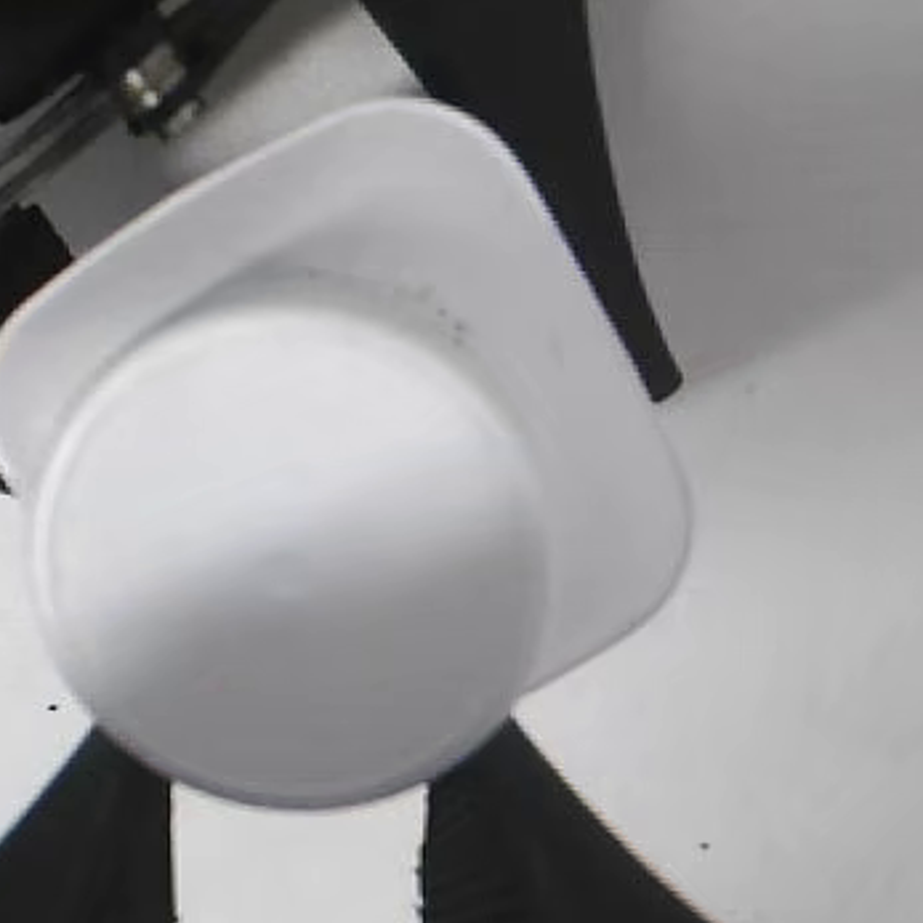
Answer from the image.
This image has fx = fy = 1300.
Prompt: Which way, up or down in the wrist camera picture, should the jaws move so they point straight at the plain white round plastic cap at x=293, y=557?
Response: up

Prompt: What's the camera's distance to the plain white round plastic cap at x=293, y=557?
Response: approximately 3.7 inches

